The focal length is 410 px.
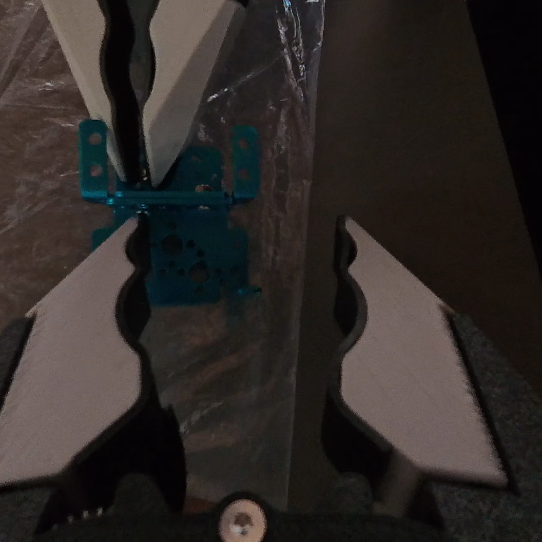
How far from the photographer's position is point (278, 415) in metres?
0.15

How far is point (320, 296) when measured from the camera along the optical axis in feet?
0.57

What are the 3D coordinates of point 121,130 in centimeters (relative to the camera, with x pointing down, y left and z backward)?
(-4.7, 5.0, -13.2)

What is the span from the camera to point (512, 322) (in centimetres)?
19.2

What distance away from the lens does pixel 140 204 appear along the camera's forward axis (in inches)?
5.31

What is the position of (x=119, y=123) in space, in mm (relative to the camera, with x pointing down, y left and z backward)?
(-48, 50, -130)

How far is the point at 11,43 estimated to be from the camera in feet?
0.56

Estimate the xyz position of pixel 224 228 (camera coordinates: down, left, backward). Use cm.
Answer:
(-1.6, 1.8, -15.2)

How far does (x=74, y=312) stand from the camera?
0.289 ft

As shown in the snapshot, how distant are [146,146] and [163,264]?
0.04 metres

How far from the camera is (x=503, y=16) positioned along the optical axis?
24.8 cm

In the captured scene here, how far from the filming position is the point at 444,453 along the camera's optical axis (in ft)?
0.22

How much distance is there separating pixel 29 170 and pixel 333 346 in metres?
0.14

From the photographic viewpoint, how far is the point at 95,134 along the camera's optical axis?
129mm
